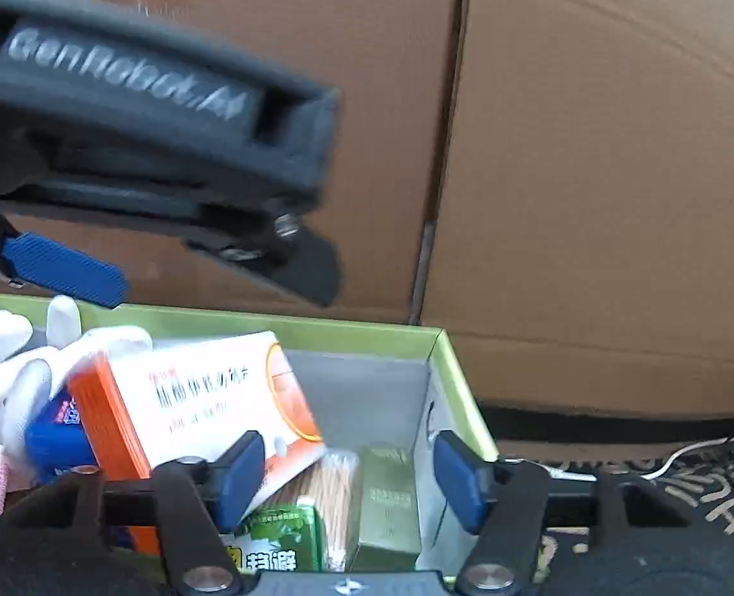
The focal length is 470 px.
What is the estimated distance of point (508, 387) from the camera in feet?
0.990

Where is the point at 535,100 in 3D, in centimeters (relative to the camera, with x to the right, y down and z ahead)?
(9.6, -11.2, 24.1)

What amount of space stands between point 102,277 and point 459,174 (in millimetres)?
186

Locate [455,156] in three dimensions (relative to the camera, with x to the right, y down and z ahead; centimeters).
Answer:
(4.8, -7.7, 24.8)

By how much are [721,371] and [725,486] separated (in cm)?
10.5

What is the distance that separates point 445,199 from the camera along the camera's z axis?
25.5 cm

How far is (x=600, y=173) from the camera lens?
260 millimetres

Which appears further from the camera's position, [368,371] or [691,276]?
[691,276]

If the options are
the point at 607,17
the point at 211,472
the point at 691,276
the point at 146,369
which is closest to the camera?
the point at 211,472

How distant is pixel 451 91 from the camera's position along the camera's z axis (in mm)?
237

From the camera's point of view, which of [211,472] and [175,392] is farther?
[175,392]

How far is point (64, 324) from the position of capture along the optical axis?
213mm

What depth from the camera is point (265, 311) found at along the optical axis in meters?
0.265

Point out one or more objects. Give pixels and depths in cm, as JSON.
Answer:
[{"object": "cardboard cartons", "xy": [610, 148], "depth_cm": 25.4}]

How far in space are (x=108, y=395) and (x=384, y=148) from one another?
0.185m

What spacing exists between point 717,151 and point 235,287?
341 mm

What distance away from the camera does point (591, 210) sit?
10.52 inches

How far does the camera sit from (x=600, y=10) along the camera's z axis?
0.224m
